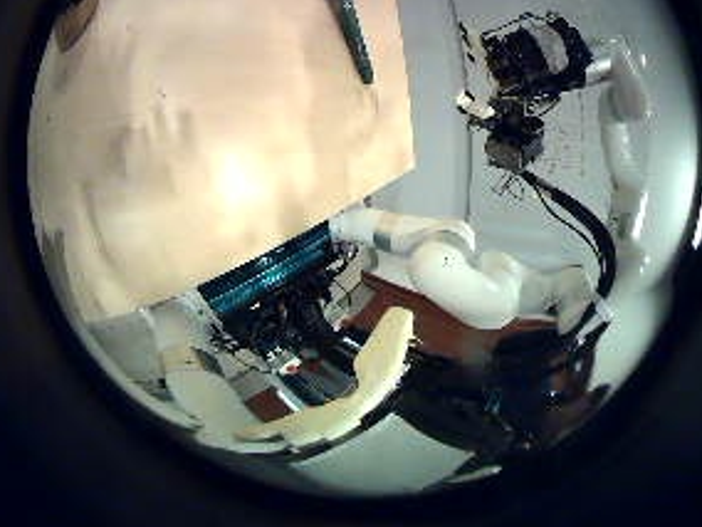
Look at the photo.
Estimate the real-world distance between the surface at (389, 263) and the surface at (231, 303). I need it in cm. Answer in JSON.
Answer: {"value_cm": 158.2}
Where along the depth axis is the surface at (389, 25), counting from the camera? I need it in cm. Answer in JSON.
Answer: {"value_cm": 23.6}
The surface at (312, 204) closer than the surface at (270, 194)? Answer in JSON.
Answer: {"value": false}
How far are the surface at (431, 174) and the surface at (312, 204) from each other? I need it in cm. Answer in JSON.
Answer: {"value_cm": 98.0}
